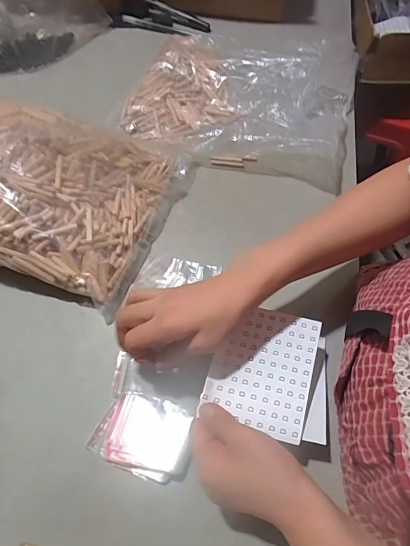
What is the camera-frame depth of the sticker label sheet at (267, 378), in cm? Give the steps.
Edge pixels: (276, 311), (248, 426)
Actual span parallel to the image plane ~ 12.2 cm
Span in the image = sqrt((276 - 248)**2 + (426 - 311)**2) = 118 px
Focal length ~ 380 px
Distance from the camera = focal length * actual span / span in the image = 380 * 12.2 / 118 = 39.3 cm
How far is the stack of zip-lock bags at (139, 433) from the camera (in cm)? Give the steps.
Edge pixels: (100, 420), (186, 461)
Actual span parallel to the image plane ~ 9.9 cm
Span in the image = sqrt((186 - 100)**2 + (461 - 420)**2) = 95 px
Distance from the camera = focal length * actual span / span in the image = 380 * 9.9 / 95 = 39.6 cm
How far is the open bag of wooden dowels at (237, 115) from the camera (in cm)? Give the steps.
Edge pixels: (127, 98), (347, 130)
Actual span parallel to the image plane ~ 35.6 cm
Span in the image = sqrt((347 - 127)**2 + (130 - 98)**2) = 222 px
Distance from the camera = focal length * actual span / span in the image = 380 * 35.6 / 222 = 60.9 cm
